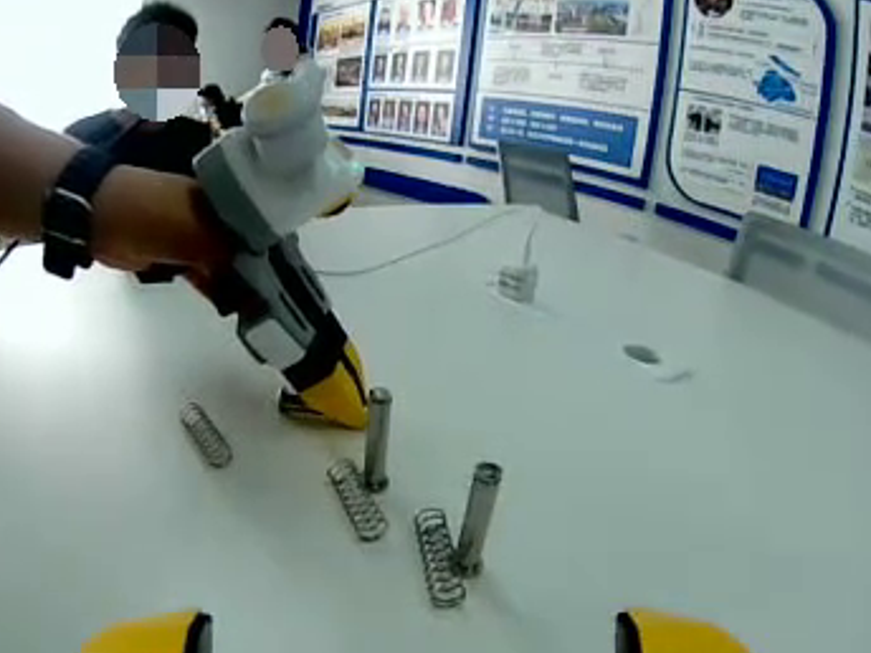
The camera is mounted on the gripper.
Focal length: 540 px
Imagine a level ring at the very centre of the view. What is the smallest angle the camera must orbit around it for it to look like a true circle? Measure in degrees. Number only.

69

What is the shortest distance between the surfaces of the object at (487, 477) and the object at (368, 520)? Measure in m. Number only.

0.038

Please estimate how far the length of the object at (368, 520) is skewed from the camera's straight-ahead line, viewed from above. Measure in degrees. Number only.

30

